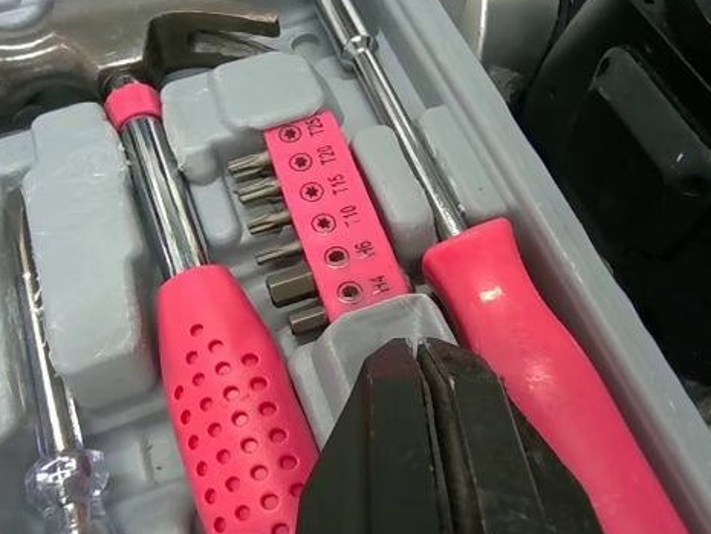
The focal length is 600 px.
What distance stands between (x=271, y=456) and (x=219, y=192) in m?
0.055

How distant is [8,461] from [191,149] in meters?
0.065

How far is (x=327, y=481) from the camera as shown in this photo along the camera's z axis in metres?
0.067

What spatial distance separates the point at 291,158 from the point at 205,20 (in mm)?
46

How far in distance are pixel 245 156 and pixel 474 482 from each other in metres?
0.083

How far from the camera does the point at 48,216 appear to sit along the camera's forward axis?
0.111m

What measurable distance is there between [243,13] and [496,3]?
0.074 meters

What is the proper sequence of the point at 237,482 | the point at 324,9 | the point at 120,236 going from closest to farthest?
1. the point at 237,482
2. the point at 120,236
3. the point at 324,9

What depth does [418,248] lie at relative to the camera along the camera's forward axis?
0.382 ft

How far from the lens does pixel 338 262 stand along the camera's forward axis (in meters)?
0.109

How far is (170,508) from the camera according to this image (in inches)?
3.72

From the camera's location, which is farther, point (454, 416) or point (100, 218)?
point (100, 218)

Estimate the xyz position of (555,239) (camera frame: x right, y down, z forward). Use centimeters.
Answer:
(3.7, -0.5, 11.0)

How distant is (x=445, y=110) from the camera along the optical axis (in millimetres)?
129

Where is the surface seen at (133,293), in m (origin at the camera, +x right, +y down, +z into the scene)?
(-0.039, 0.005, 0.107)

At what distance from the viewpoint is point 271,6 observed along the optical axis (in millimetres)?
150

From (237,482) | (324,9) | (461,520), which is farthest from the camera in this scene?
(324,9)

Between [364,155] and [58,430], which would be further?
[364,155]

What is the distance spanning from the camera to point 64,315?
10.3cm

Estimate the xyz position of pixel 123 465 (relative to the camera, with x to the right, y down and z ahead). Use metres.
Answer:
(-0.038, 0.033, 0.097)

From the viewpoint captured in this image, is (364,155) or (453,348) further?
(364,155)

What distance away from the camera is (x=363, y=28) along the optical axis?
5.55 inches

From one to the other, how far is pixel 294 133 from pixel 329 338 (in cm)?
4.4
